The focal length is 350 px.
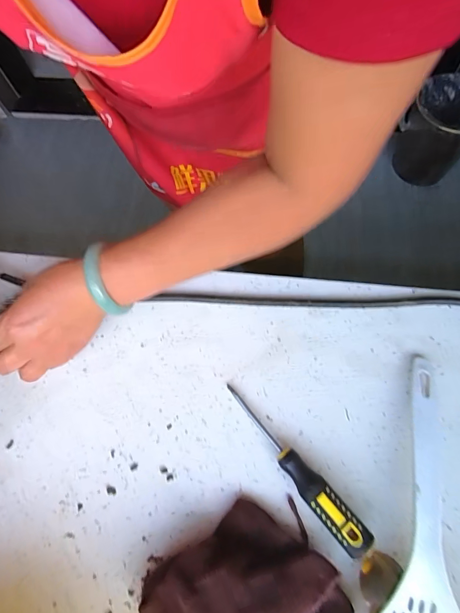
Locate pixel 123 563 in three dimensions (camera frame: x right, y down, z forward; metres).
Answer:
(-0.089, 0.215, 0.294)

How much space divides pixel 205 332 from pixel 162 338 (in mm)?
44

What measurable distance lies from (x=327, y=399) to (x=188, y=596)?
18.8 centimetres

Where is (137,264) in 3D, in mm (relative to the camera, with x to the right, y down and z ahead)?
(-73, -33, 277)

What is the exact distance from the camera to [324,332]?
0.352 meters

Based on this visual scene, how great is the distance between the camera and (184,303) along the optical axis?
1.208 ft

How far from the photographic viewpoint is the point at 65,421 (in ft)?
1.105

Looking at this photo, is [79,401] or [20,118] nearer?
[79,401]

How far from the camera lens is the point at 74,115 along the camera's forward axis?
1543 millimetres

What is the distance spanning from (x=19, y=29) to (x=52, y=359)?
0.243 meters

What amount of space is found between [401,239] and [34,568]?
142.7 cm

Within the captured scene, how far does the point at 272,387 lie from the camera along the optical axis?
33.5cm

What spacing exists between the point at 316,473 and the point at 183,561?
4.95 inches

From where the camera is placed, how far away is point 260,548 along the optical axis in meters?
0.270

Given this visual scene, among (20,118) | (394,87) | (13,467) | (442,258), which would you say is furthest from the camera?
(20,118)

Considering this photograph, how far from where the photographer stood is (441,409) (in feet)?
1.067

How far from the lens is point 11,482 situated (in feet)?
1.052

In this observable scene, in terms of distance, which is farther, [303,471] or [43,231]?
[43,231]

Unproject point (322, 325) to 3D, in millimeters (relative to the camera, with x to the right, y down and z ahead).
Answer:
(94, 19, 354)

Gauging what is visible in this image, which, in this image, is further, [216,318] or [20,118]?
[20,118]

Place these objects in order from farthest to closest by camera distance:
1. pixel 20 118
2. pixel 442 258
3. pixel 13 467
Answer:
pixel 20 118
pixel 442 258
pixel 13 467

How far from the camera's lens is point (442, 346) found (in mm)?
344

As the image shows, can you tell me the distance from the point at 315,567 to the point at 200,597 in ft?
0.292
